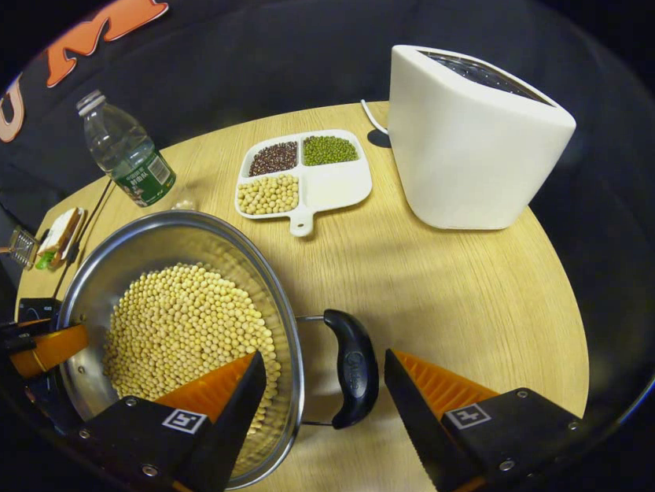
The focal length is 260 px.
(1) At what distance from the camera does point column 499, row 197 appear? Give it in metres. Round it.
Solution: 0.17 m.
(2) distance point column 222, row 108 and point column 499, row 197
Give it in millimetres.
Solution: 475 mm or so.
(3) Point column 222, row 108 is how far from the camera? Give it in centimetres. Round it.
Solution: Roughly 38 cm.
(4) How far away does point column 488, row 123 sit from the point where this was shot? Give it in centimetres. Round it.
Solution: That's 12 cm.
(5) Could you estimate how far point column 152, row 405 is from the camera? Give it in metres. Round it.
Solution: About 0.06 m from the camera.
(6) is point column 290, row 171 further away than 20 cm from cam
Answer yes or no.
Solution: yes
